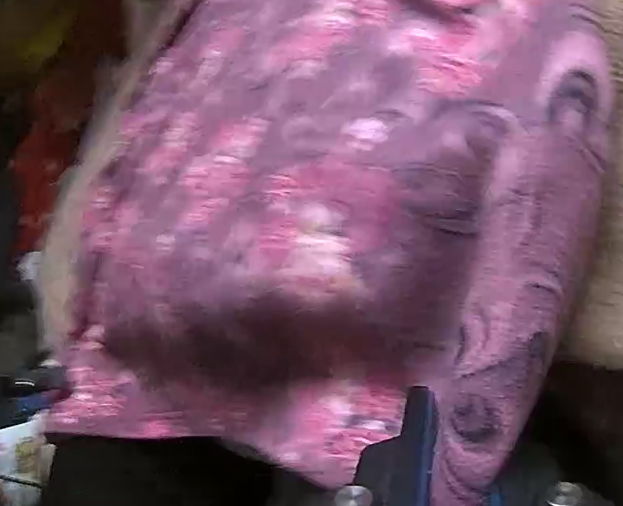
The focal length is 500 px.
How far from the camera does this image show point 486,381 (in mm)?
88

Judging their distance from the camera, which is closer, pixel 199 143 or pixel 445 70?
pixel 445 70

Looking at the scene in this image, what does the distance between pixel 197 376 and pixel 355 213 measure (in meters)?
0.13

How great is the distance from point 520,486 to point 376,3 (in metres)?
0.17

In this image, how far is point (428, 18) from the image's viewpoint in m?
0.15

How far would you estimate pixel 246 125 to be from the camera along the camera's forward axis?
225 mm

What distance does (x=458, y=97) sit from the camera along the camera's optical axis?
12.6 cm

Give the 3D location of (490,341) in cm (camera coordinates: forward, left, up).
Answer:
(9.0, -3.4, -1.7)

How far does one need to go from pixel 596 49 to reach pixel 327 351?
11.5cm

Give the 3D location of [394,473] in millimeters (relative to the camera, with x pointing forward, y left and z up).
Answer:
(86, -14, -42)

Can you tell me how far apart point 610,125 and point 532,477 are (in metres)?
0.07

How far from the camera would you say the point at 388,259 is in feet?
0.43

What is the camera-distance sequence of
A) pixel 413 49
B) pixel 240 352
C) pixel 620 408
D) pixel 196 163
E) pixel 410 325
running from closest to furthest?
1. pixel 620 408
2. pixel 410 325
3. pixel 413 49
4. pixel 240 352
5. pixel 196 163

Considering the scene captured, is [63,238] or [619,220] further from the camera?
[63,238]

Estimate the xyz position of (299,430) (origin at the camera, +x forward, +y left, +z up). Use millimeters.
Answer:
(160, 6, -59)

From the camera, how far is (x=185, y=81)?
33.3cm

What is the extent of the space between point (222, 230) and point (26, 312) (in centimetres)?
76.9

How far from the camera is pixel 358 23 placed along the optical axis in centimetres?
18.3

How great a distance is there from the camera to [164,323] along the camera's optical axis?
23.1 centimetres

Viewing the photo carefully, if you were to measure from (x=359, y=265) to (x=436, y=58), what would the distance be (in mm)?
68

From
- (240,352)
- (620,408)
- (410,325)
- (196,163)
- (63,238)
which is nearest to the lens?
(620,408)

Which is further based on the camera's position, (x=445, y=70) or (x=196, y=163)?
(x=196, y=163)

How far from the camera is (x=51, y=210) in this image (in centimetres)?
103.5
